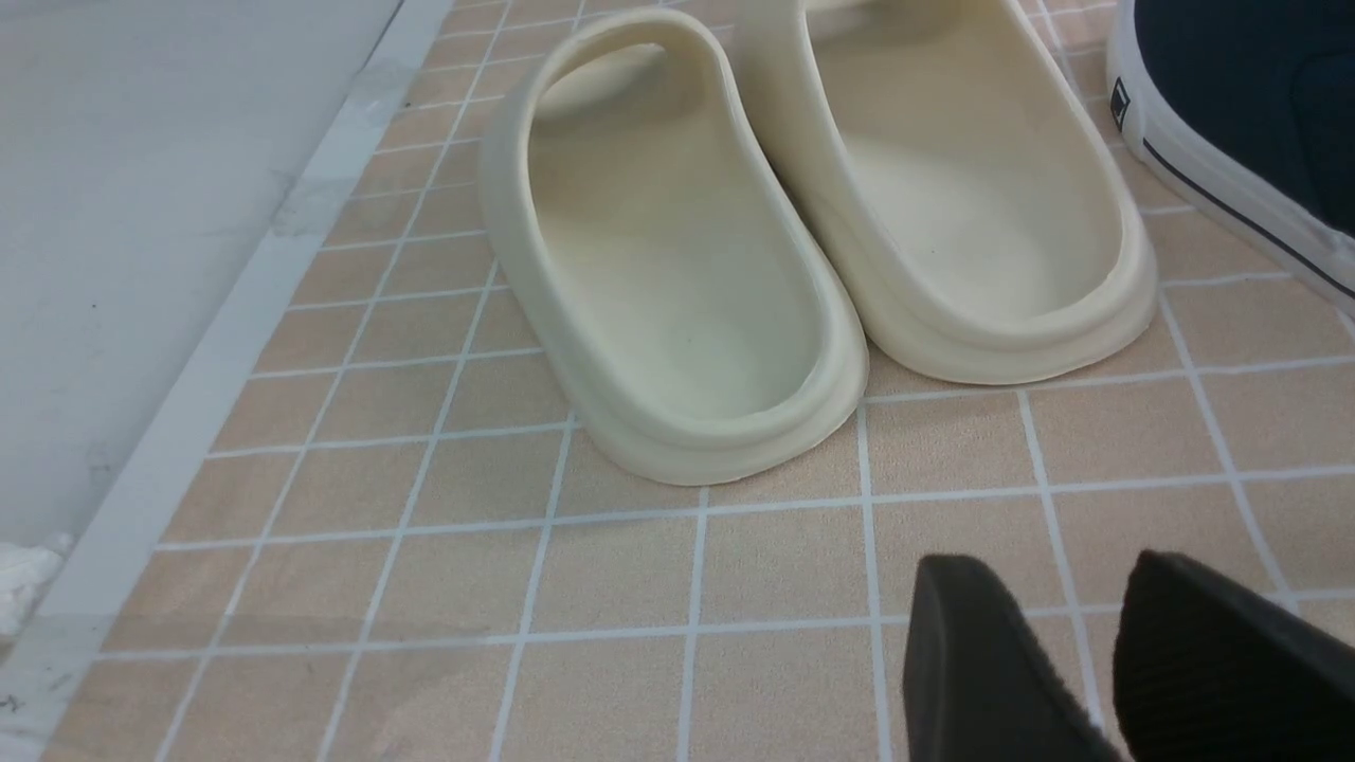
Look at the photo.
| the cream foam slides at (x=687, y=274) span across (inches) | 4.1 |
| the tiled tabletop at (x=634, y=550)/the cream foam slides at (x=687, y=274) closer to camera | tiled tabletop |
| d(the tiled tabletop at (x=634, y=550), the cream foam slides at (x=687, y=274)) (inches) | 4.8 |
